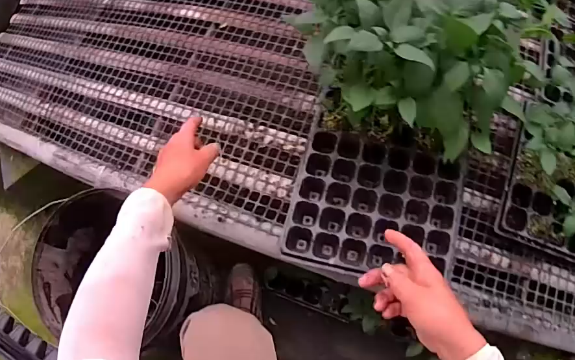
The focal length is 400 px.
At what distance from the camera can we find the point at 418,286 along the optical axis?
15.55 inches

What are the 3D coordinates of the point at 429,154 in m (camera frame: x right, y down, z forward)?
(0.241, -0.045, 0.654)

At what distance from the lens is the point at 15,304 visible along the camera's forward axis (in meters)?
1.04

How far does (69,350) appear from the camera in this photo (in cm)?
28.7

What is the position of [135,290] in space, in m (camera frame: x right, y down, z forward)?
(-0.148, 0.106, 0.358)

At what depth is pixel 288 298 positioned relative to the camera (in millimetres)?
895

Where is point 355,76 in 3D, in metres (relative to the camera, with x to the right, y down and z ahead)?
(0.093, -0.144, 0.537)

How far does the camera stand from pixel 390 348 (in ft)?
2.85

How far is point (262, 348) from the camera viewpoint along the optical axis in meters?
0.47

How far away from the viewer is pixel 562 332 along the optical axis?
1.757ft

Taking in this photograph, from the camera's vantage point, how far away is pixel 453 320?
36.5 cm

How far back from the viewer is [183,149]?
0.51m
